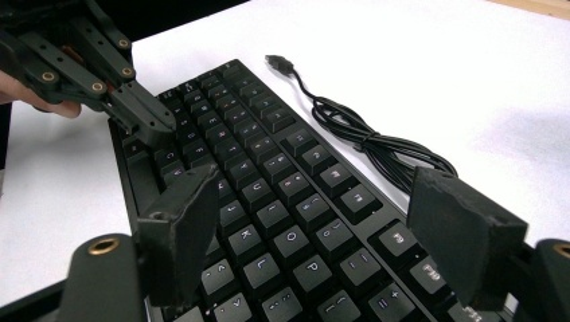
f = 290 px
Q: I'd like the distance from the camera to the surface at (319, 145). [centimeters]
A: Its depth is about 18.1 cm.
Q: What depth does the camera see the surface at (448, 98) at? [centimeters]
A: 22.5 cm.
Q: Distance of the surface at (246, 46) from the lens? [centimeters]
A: 33.5 cm.
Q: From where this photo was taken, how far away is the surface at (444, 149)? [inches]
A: That's 7.6 in.
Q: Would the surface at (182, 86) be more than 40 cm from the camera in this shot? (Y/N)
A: N.
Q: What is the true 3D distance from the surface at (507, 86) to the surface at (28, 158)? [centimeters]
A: Somewhere around 40.2 cm.
